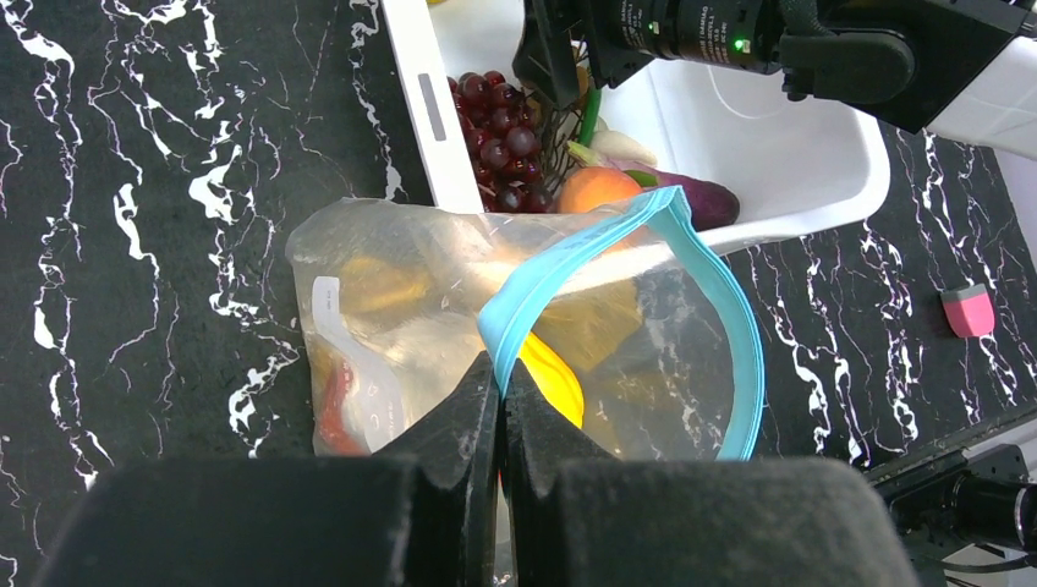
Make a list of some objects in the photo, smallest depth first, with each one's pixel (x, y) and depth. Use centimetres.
- red grape bunch: [498, 122]; 37.3 cm
- orange fruit: [588, 188]; 37.6 cm
- white plastic bin: [795, 170]; 41.0 cm
- purple eggplant: [712, 204]; 43.7 cm
- pink eraser: [969, 311]; 54.5 cm

